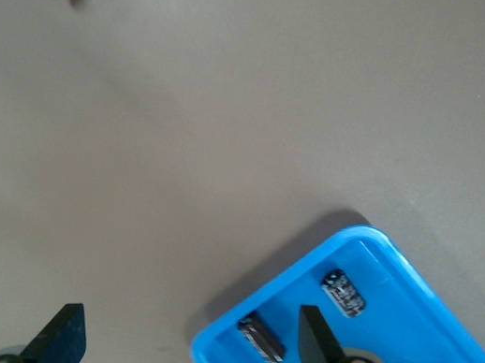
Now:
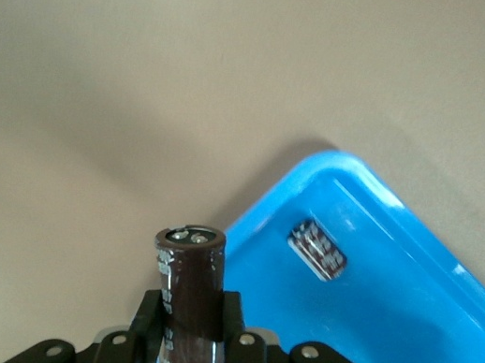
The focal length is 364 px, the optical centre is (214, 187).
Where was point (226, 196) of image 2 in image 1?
[275, 247]
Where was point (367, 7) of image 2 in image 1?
[396, 119]
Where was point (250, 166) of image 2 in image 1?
[296, 227]
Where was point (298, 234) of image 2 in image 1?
[331, 282]
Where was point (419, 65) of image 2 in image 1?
[431, 163]
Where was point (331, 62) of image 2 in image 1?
[366, 155]
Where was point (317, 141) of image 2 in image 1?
[350, 212]
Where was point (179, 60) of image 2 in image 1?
[249, 144]
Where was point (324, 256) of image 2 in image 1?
[349, 300]
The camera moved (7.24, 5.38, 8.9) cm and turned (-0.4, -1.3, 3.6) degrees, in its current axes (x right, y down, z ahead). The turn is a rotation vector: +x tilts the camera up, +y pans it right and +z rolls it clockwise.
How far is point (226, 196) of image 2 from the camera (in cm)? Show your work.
Match in image 1: (275, 247)
Lens distortion: small
Corrected for the turn = (275, 247) rotated by (0.4, 1.3, -3.6) degrees = (287, 240)
Disparity in x = 287 - 226 = 61 px
Pixels from centre = 287 - 214 = 73 px
Depth = (focal length · move right - pixels from centre · move ahead) / disparity = (364 · 7.24 - 73 · 8.9) / 61 = (2635.36 - 649.7) / 61 = 1985.66 / 61 = 32.6 cm
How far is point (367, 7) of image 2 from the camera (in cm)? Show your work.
Match in image 1: (396, 119)
Lens distortion: small
Corrected for the turn = (396, 119) rotated by (0.4, 1.3, -3.6) degrees = (402, 104)
Disparity in y = 104 - 7 = 97 px
Pixels from centre = 104 - 187 = -83 px
Depth = (focal length · move down - pixels from centre · move ahead) / disparity = (364 · 5.38 - (-83) · 8.9) / 97 = (1958.32 - (-738.7)) / 97 = 2697.02 / 97 = 27.8 cm
